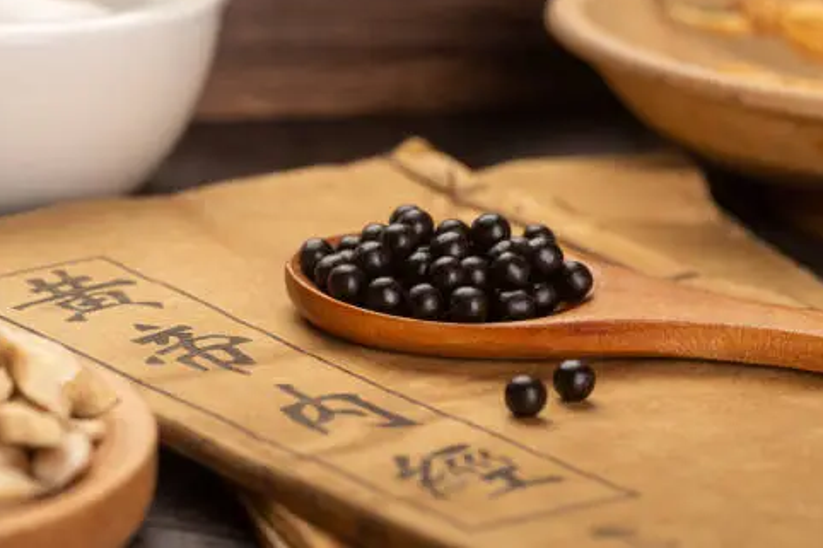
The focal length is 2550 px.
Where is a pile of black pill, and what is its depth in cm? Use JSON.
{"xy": [449, 270], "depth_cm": 45.0}
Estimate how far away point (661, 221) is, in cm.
54.4
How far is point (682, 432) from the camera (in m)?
0.419
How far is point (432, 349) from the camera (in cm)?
44.7
